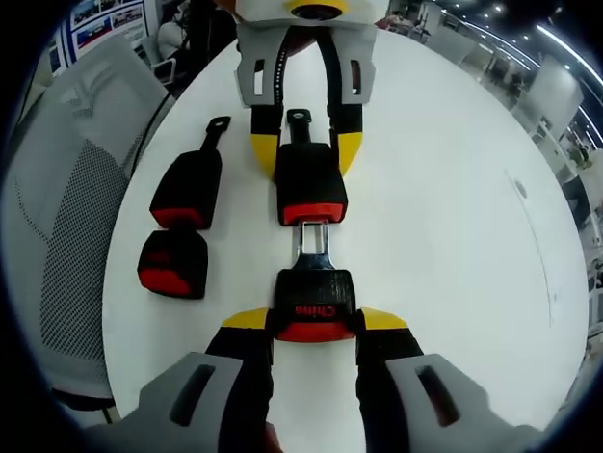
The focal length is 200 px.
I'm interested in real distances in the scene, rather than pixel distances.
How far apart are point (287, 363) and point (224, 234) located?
0.107 m

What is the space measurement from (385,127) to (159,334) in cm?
32.4

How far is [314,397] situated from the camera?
103mm

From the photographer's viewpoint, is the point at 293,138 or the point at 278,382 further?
the point at 293,138

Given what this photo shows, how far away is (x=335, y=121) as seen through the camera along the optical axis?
0.136m

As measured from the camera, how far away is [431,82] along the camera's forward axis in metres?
0.330

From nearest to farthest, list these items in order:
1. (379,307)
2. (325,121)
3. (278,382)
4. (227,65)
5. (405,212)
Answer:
(278,382)
(379,307)
(405,212)
(325,121)
(227,65)

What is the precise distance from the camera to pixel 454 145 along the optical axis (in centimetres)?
22.9

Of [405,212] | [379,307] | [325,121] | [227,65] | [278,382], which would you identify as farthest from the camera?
[227,65]

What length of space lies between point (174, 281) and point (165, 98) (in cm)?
31.7

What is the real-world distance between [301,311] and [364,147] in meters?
0.180

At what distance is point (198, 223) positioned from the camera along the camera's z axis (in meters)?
0.141

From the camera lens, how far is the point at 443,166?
0.207m

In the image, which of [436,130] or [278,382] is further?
[436,130]

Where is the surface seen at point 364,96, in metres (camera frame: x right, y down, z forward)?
(0.046, -0.095, 0.123)

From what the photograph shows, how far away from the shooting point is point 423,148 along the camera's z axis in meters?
0.216

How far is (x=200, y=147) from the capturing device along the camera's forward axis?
0.196m

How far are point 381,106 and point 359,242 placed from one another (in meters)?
0.222

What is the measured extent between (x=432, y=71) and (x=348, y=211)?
0.606 meters

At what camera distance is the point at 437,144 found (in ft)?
0.734

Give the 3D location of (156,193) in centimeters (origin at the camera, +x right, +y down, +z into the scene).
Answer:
(-11.7, -2.7, 13.3)

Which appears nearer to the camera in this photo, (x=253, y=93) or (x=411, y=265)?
(x=253, y=93)

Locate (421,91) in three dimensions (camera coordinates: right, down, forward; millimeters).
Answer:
(241, -276, 294)
